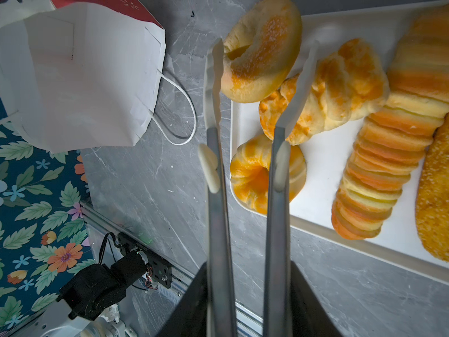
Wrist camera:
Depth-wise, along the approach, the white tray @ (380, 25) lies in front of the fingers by 136 millimeters.
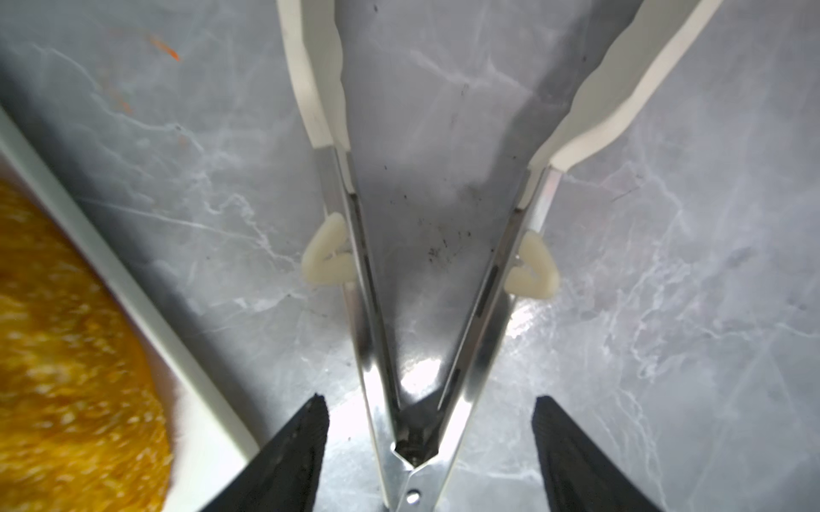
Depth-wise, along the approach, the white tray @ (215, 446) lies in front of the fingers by 12 millimeters.
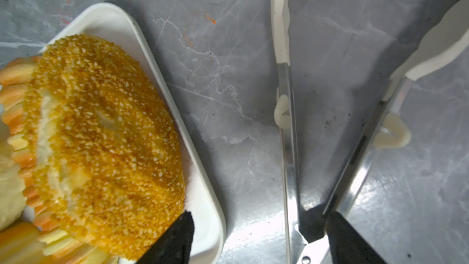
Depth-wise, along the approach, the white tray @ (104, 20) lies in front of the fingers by 115 millimeters.
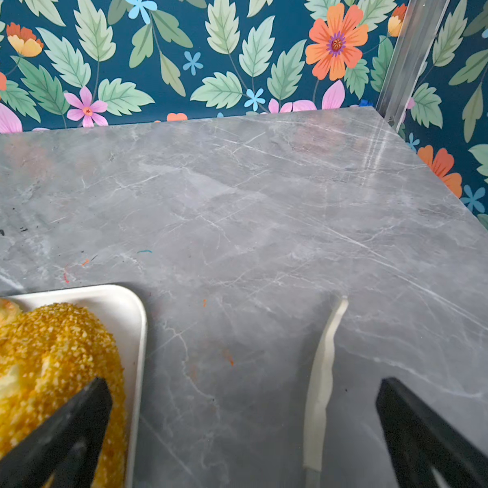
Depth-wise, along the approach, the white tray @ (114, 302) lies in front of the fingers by 98 millimeters.
